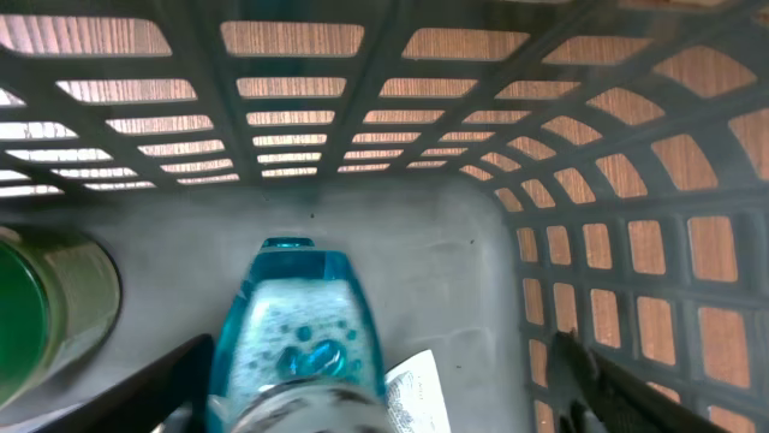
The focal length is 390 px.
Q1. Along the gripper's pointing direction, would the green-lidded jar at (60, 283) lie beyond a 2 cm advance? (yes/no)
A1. yes

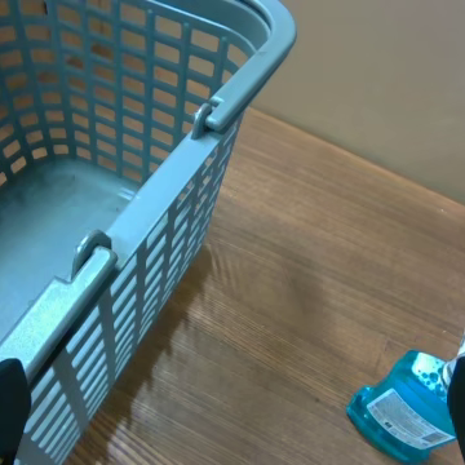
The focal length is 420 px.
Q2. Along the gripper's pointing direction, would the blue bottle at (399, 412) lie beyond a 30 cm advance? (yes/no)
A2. no

